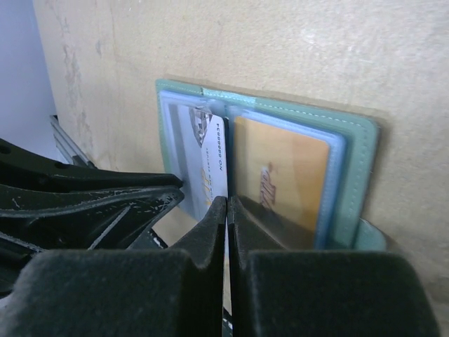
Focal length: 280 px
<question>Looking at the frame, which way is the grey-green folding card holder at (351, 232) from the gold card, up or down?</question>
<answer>Down.</answer>
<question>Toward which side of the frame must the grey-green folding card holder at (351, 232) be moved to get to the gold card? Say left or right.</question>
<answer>Left.</answer>
